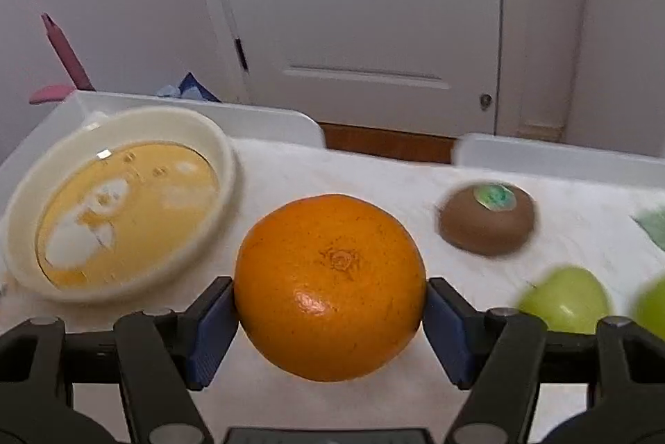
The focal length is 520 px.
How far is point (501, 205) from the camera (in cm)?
30.2
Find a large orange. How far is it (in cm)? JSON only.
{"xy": [328, 272], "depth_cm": 12.1}
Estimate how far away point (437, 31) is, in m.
1.264
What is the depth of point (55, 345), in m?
0.079
